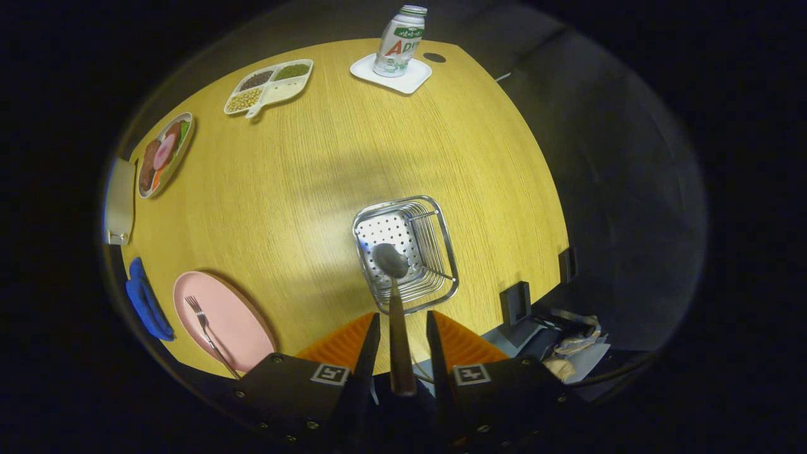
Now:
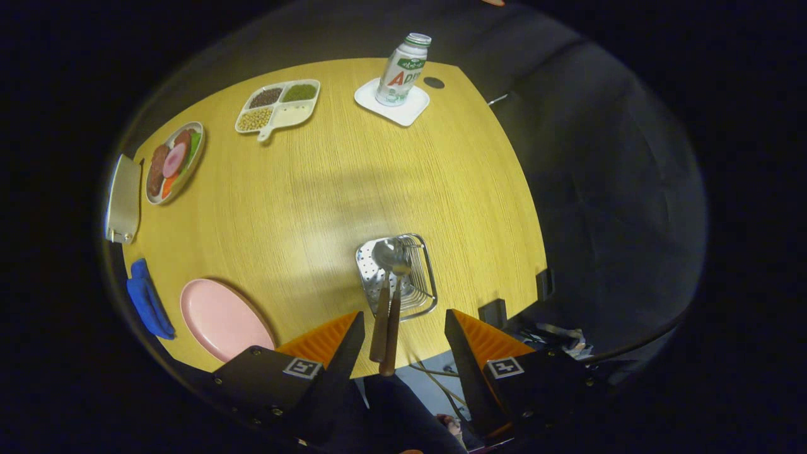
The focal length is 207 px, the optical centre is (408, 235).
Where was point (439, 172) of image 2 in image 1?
[448, 139]
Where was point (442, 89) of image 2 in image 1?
[443, 63]
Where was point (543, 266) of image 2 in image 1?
[565, 245]
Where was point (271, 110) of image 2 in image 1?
[261, 89]
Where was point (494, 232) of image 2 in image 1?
[514, 206]
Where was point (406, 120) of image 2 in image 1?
[408, 88]
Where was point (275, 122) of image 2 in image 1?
[265, 99]
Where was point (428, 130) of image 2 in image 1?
[433, 98]
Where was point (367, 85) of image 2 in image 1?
[364, 59]
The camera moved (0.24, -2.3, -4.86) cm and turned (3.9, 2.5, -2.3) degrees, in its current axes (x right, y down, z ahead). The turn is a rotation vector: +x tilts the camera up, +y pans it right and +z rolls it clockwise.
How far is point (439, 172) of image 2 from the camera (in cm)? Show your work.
Same point in image 1: (448, 139)
Lens distortion: too large to triangulate
Depth ≈ 36.6 cm
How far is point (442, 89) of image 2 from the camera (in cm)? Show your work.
Same point in image 1: (443, 63)
Lens distortion: too large to triangulate
Depth ≈ 41.0 cm
